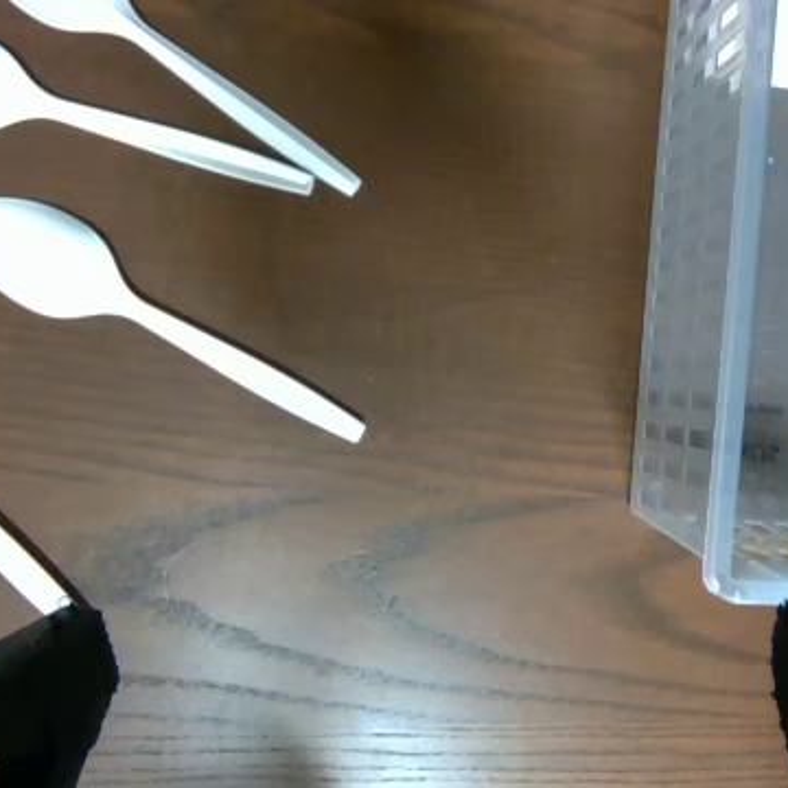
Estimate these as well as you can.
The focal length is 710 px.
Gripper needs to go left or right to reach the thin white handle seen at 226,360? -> left
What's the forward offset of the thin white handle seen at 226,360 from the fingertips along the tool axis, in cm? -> 18.2 centimetres
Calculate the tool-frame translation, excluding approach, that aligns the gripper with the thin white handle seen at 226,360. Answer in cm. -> left 8.0 centimetres, down 3.6 centimetres
